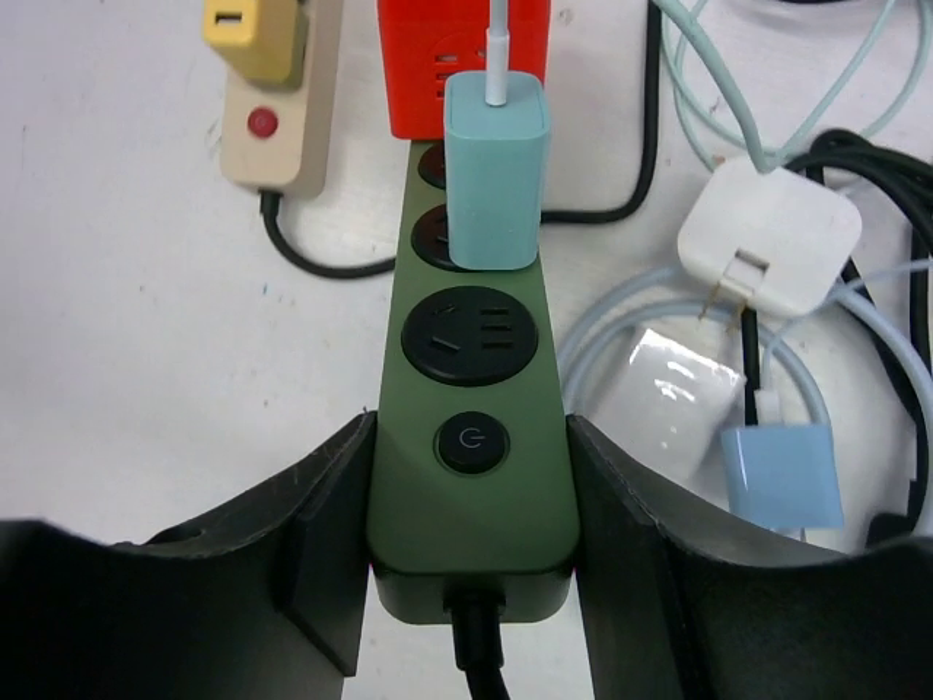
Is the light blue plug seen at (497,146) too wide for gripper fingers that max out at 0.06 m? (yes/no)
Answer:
no
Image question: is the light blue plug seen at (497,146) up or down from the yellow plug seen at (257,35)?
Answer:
down
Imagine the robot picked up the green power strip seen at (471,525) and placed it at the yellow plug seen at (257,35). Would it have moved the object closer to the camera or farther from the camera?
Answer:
farther
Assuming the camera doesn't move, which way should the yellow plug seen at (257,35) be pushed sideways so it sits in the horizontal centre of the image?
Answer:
right
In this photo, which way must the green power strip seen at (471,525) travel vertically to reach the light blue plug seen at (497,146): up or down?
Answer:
up
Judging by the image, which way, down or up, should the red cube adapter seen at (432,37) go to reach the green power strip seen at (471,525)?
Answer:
down
